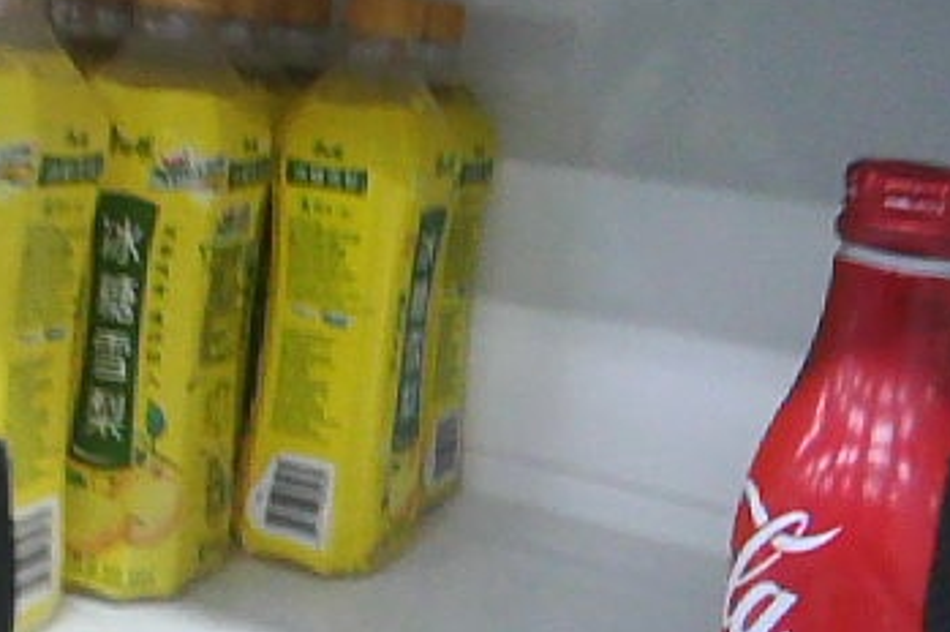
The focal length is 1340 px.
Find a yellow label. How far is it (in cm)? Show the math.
Position in the image: (189, 164)
Edges: (147, 594), (187, 92)
Apparent size = sqrt((187 - 147)^2 + (594 - 92)^2) = 504 px
Physical size: about 17.2 cm
Distance from the camera = focal length * physical size / apparent size = 1340 * 17.2 / 504 = 45.7 cm
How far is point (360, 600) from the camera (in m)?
0.488
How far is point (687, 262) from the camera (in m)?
0.566
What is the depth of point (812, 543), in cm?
27.4
